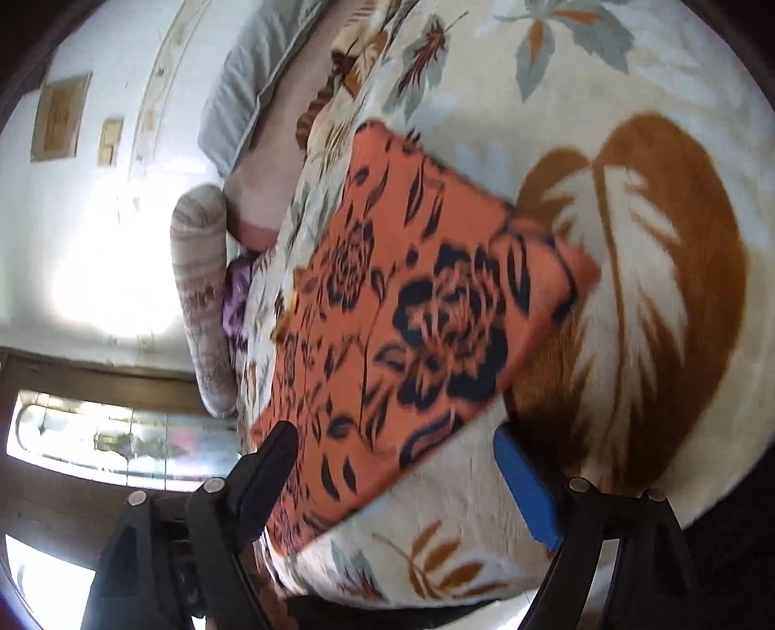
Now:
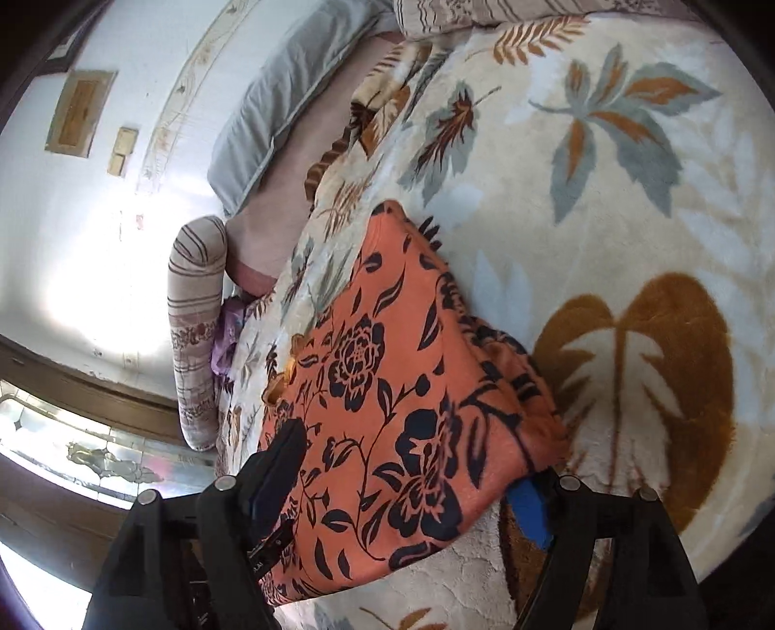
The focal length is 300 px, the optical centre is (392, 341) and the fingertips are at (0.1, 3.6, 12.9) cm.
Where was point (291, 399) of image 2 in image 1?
[296, 328]
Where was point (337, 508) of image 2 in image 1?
[340, 412]
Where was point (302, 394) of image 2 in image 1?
[305, 318]
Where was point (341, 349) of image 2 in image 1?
[337, 260]
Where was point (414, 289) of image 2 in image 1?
[398, 176]
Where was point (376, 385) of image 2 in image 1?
[369, 277]
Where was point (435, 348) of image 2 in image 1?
[421, 215]
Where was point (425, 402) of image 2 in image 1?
[416, 270]
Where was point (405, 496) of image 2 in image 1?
[417, 367]
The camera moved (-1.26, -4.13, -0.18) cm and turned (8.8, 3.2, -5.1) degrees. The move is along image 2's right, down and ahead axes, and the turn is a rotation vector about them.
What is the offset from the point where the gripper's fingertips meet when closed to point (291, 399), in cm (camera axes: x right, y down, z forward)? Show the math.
Same point in image 1: (296, 328)
Lens distortion: too large to triangulate
Depth ≈ 32.9 cm
Right of the camera ≈ -11.8 cm
Down from the camera ≈ 6.8 cm
Offset = (right, down, depth) - fingertips = (-11.8, 6.8, 32.9) - (0.1, 3.6, 12.9) = (-11.9, 3.2, 20.0) cm
Between the fingers? no
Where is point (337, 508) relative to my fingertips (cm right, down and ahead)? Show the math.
Same point in image 1: (340, 412)
Lens distortion: too large to triangulate
Depth ≈ 17.1 cm
Right of the camera ≈ -3.6 cm
Down from the camera ≈ 10.9 cm
Offset = (right, down, depth) - fingertips = (-3.6, 10.9, 17.1) - (0.1, 3.6, 12.9) = (-3.7, 7.3, 4.2) cm
Between the fingers? no
